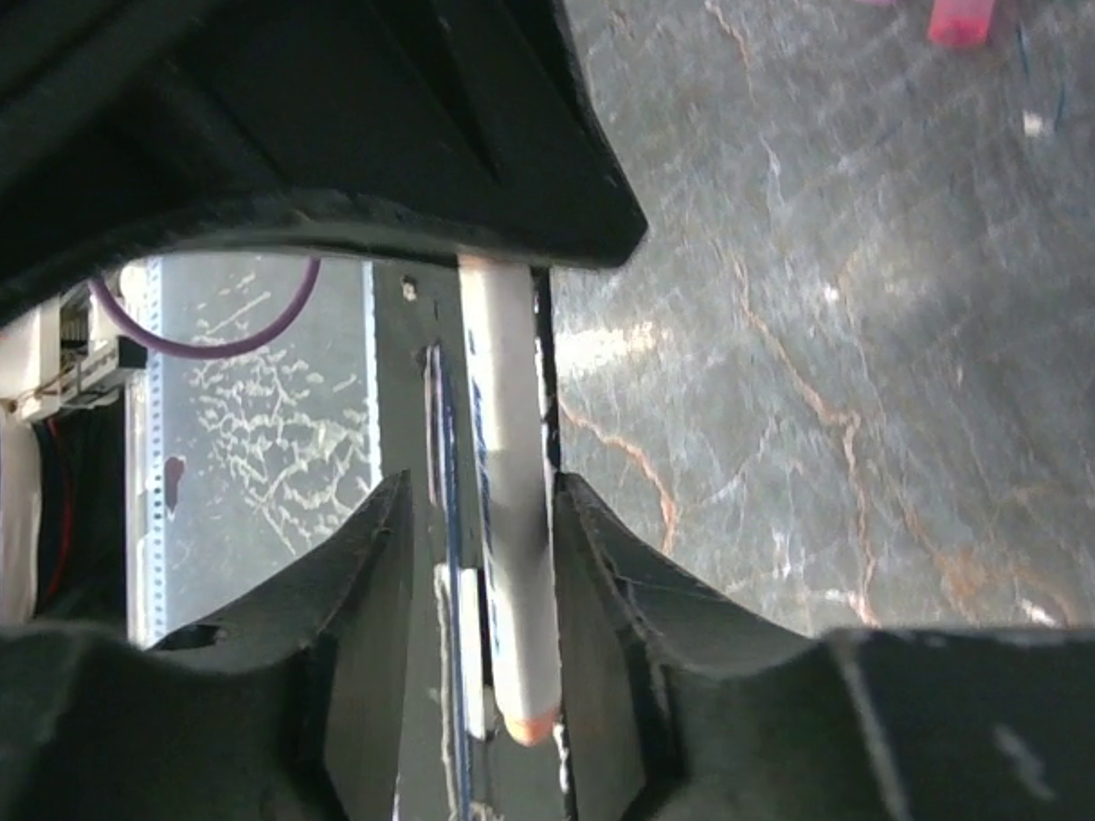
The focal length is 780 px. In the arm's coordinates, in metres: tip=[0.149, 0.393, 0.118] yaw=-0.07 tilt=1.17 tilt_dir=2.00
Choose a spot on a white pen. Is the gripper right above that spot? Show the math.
White pen: pixel (494, 281)
Going straight down, the gripper lands at: (781, 471)
Error right in the image ~ 0.014 m, ignoring height (the point only appears left of the landing spot because of the viewpoint)
Error up in the image ~ 0.037 m
Image right, in the arm's axes = (cos(yaw), sin(yaw)) = (cos(-0.07), sin(-0.07)) = (0.998, -0.070)
Image up, in the arm's axes = (-sin(yaw), cos(yaw)) = (0.070, 0.998)
Move = error right * image right + error up * image up = 0.014 * (0.998, -0.070) + 0.037 * (0.070, 0.998) = (0.017, 0.036) m
New position = tip + move = (0.149, 0.393) + (0.017, 0.036) = (0.166, 0.429) m
Length of the move = sqrt(0.017**2 + 0.036**2) = 0.040 m
Lined up (within 0.02 m)? 0.040 >= 0.02, so no
